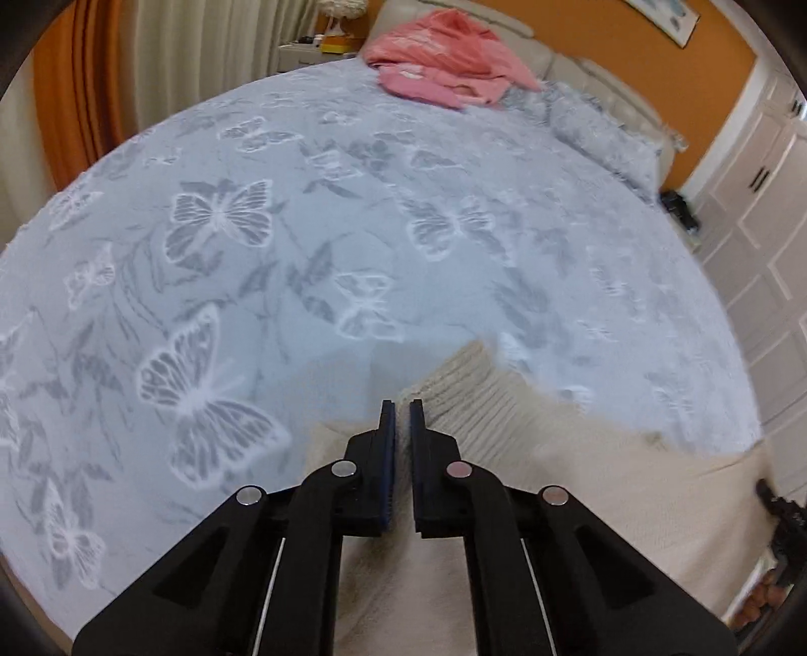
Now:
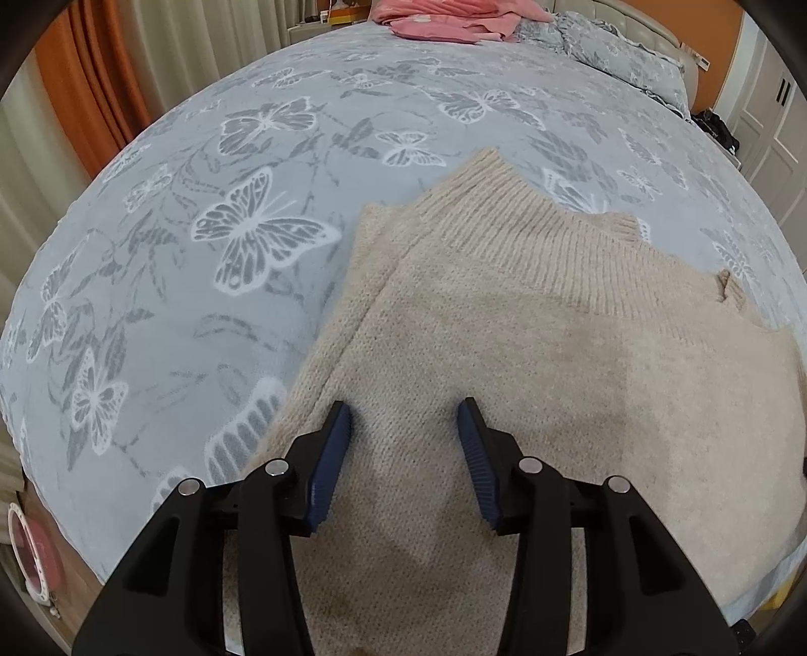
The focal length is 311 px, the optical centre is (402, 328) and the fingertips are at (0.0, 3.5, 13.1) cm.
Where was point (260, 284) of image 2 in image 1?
[216, 484]
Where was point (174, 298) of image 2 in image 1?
[131, 470]
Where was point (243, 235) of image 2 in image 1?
[192, 414]
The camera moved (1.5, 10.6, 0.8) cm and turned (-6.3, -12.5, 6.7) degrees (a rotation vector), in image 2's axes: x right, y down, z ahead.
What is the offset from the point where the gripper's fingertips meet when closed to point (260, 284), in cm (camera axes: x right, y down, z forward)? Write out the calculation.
Same point in image 1: (216, 484)
Lens distortion: too large to triangulate
Depth ~ 15.7 cm
Right of the camera ~ -7.8 cm
Down from the camera ~ -2.4 cm
From the fingertips = (right, down, depth) - fingertips = (-7.8, -2.4, 15.7) - (0.0, 3.5, 13.1) = (-7.8, -5.9, 2.6) cm
Between the fingers? no
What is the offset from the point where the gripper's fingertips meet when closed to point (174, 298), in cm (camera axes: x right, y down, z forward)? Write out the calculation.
Same point in image 1: (131, 470)
Lens distortion: too large to triangulate
Depth ~ 15.2 cm
Right of the camera ~ -14.0 cm
Down from the camera ~ -1.8 cm
From the fingertips = (right, down, depth) - fingertips = (-14.0, -1.8, 15.2) - (0.0, 3.5, 13.1) = (-14.0, -5.3, 2.1) cm
Between the fingers? no
